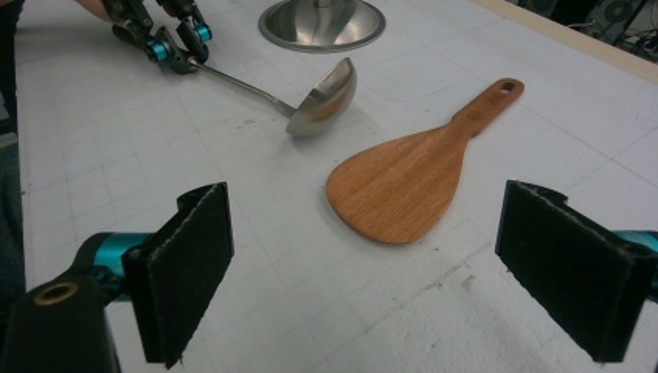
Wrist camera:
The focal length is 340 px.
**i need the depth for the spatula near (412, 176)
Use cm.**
approx. 22.9 cm

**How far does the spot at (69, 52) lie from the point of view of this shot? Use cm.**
approx. 35.5 cm

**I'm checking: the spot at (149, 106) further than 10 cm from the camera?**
yes

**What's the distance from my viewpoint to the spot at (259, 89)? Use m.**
approx. 0.300 m

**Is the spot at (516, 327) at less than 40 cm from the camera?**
yes

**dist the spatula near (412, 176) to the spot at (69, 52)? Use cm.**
approx. 38.0 cm

